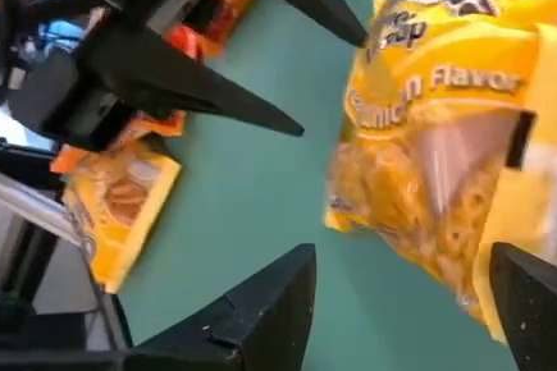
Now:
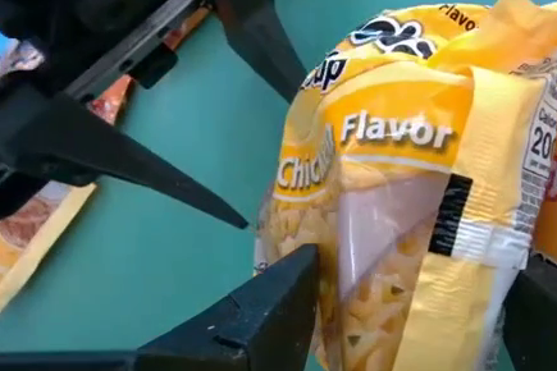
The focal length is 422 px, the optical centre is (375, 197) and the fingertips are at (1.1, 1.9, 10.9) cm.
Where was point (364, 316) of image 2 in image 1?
[459, 218]
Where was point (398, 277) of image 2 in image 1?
[480, 189]
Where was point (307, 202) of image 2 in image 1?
[389, 140]
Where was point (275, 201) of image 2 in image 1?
[359, 140]
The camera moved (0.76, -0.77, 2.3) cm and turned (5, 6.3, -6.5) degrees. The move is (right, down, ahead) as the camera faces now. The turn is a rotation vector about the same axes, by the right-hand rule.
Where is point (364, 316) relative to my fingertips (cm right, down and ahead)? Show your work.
Same point in image 1: (459, 218)
Lens distortion: small
Without the rotation = (459, 218) rotated by (-5, -6.3, 6.5) degrees = (407, 261)
Disparity in y = 261 - 316 = -55 px
Pixels from centre = 261 - 197 = 64 px
Depth = (focal length · move down - pixels from centre · move ahead) / disparity = (422 · (-0.77) - 64 · 2.3) / (-55) = (-324.94 - 147.2) / (-55) = -472.14 / (-55) = 8.6 cm
Right of the camera = (x - centre x) · depth / focal length = (364 - 375) · 8.6 / 422 = -0.2 cm
Down from the camera = (y - centre y) · depth / focal length = (316 - 197) · 8.6 / 422 = 2.4 cm
Offset = (right, down, depth) - fingertips = (-0.2, 2.4, 8.6) - (1.1, 1.9, 10.9) = (-1.3, 0.5, -2.3) cm
Would the fingertips close on that exact spot? yes
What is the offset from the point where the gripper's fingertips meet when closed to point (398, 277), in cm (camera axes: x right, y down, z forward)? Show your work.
Same point in image 1: (480, 189)
Lens distortion: small
Without the rotation = (480, 189) rotated by (-5, -6.3, 6.5) degrees = (430, 235)
Disparity in y = 235 - 277 = -42 px
Pixels from centre = 235 - 197 = 38 px
Depth = (focal length · move down - pixels from centre · move ahead) / disparity = (422 · (-0.77) - 38 · 2.3) / (-42) = (-324.94 - 87.4) / (-42) = -412.34 / (-42) = 9.8 cm
Right of the camera = (x - centre x) · depth / focal length = (398 - 375) · 9.8 / 422 = 0.5 cm
Down from the camera = (y - centre y) · depth / focal length = (277 - 197) · 9.8 / 422 = 1.9 cm
Offset = (right, down, depth) - fingertips = (0.5, 1.9, 9.8) - (1.1, 1.9, 10.9) = (-0.6, 0.0, -1.1) cm
Would the fingertips close on that exact spot? yes
